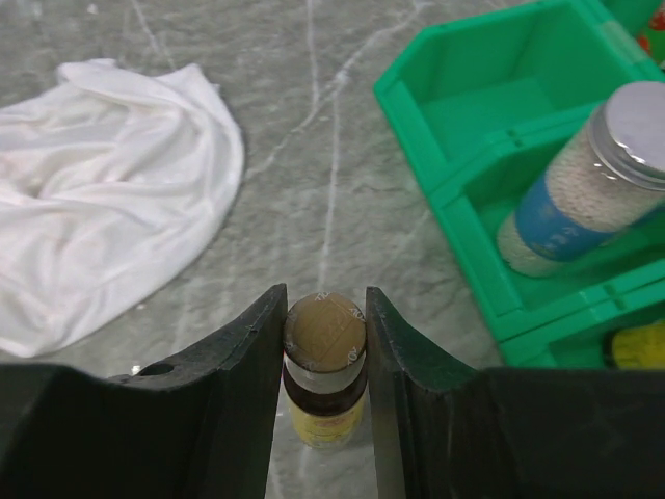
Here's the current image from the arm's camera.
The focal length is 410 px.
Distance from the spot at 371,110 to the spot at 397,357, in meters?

Approximately 0.344 m.

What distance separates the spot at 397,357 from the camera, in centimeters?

Approximately 8.4 cm.

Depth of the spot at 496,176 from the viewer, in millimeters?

Approximately 300 mm.

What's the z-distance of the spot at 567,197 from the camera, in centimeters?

Approximately 23.5 cm.

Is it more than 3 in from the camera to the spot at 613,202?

Yes.

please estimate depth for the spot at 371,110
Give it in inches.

Approximately 15.4 in.

